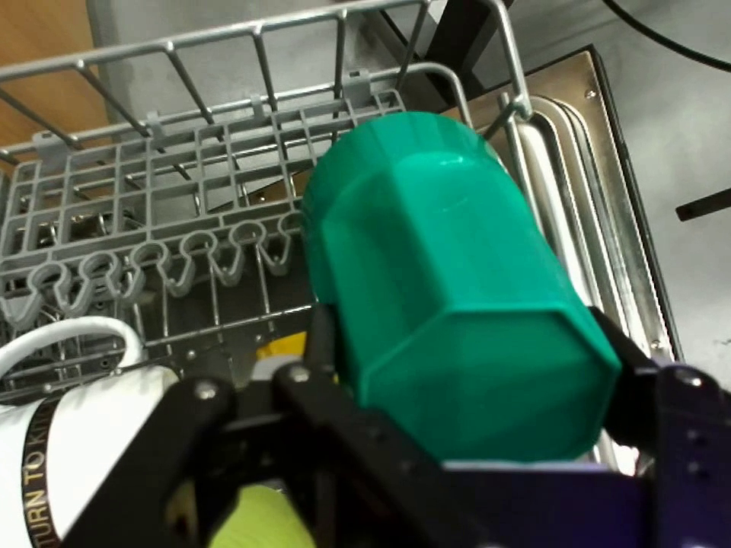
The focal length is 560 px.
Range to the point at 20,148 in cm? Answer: The point at 20,148 sits about 25cm away.
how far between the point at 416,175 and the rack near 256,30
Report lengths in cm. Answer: It's about 8cm.
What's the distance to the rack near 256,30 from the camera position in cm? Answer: Roughly 20cm from the viewpoint.
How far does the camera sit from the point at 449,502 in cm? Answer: Looks like 8cm.
